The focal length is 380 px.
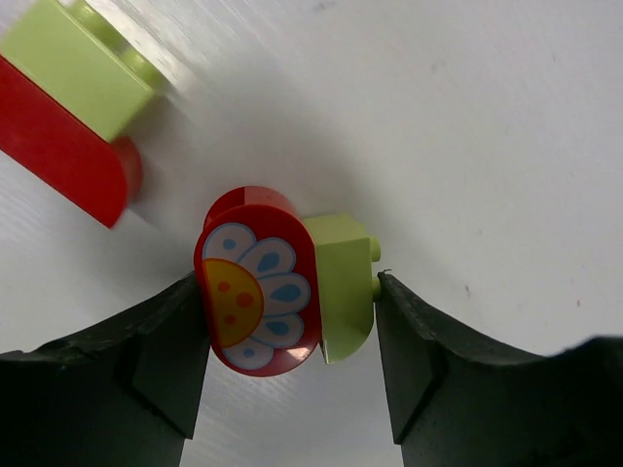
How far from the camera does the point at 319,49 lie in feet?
0.457

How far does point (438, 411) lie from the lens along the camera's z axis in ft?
0.244

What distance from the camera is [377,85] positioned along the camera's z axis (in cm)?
14.9

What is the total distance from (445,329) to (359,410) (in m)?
0.128

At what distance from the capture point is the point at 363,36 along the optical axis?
14.2 centimetres

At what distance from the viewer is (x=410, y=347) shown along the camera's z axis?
0.094 meters

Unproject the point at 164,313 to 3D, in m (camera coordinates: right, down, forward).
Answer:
(-0.038, 0.020, 0.097)

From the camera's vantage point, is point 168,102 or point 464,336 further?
point 168,102

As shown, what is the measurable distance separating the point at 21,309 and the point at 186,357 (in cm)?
7.6

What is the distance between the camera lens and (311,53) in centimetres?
13.9

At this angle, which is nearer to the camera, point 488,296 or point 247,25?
point 247,25

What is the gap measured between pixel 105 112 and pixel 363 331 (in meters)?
0.105

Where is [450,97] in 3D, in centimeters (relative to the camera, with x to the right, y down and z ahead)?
(5.8, -5.8, 15.8)

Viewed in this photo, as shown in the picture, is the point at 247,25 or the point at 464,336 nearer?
the point at 464,336

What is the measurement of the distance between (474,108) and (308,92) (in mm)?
74

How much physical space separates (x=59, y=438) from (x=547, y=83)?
0.680ft

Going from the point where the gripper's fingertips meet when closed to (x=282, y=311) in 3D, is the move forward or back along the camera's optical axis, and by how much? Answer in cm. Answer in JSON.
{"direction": "back", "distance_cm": 2.2}

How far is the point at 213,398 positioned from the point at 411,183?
0.130m

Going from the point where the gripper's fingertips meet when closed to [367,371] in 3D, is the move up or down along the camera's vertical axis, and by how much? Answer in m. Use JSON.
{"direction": "down", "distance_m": 0.050}

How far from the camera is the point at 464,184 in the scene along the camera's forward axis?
0.172 meters

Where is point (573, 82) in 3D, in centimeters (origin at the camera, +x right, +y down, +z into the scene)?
(11.9, -7.1, 17.2)

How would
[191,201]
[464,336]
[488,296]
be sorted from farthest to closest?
[488,296] → [191,201] → [464,336]

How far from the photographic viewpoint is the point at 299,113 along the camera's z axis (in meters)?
0.144

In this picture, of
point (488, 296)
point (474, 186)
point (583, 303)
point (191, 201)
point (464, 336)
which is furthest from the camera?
point (583, 303)

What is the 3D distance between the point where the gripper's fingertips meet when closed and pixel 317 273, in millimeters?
26

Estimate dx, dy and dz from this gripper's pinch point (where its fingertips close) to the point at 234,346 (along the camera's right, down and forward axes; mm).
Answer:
(-20, 20, -21)

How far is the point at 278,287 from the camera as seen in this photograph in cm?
12.4
